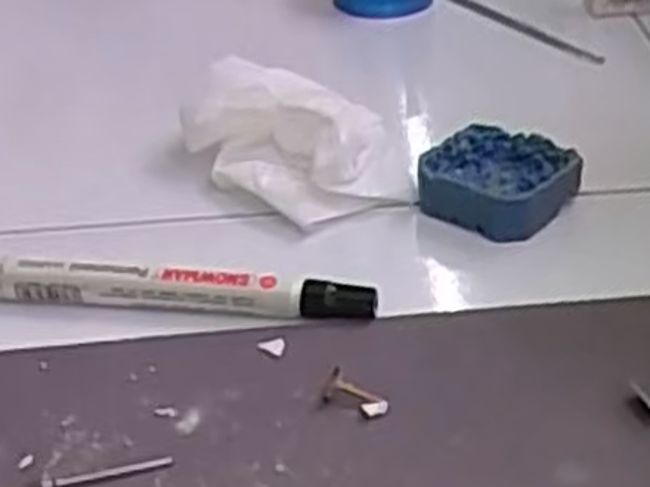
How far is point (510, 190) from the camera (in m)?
0.434
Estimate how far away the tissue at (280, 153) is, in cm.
47.0
